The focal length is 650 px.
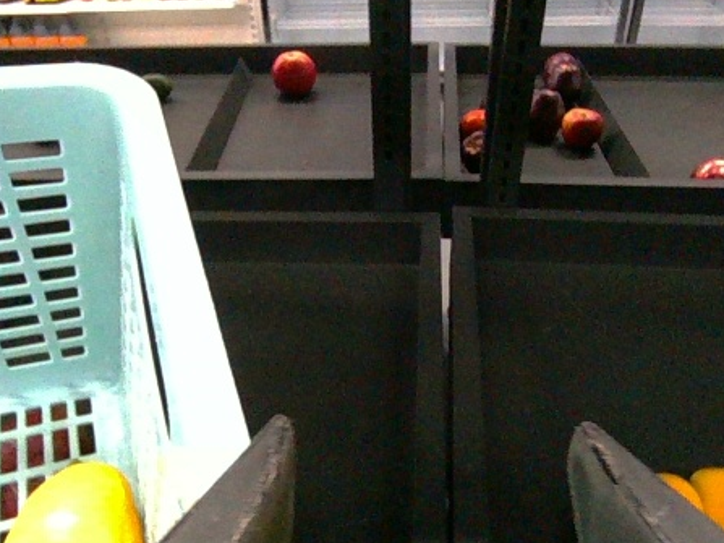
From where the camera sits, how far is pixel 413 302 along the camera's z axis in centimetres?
79.9

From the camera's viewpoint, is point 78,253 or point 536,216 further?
point 536,216

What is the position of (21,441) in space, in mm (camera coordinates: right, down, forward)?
(-200, 100, 378)

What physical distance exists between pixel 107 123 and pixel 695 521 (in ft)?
0.99

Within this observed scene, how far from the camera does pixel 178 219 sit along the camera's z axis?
245 mm

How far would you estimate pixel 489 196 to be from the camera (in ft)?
2.81

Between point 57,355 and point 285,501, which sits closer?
point 285,501

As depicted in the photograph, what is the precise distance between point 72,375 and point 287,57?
110.6 centimetres

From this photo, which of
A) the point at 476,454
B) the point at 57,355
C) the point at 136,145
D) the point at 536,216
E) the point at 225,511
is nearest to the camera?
the point at 225,511

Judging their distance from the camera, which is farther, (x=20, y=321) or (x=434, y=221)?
(x=434, y=221)

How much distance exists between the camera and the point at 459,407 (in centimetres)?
58.0

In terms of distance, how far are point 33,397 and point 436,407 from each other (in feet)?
1.13

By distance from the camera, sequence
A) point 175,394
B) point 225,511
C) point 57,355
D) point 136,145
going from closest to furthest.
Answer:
point 225,511, point 175,394, point 136,145, point 57,355

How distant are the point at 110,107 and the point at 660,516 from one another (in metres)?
0.30

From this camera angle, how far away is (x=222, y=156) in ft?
3.78

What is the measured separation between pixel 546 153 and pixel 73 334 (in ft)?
3.04

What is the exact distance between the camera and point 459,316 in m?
0.69

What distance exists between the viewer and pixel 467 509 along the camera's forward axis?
0.48m

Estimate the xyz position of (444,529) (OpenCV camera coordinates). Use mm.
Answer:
(62, 194, 476)

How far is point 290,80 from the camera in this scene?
136.9 cm

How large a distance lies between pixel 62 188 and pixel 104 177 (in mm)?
21

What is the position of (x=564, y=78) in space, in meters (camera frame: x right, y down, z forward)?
(0.398, -0.378, 1.267)

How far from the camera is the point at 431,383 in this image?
0.63 meters
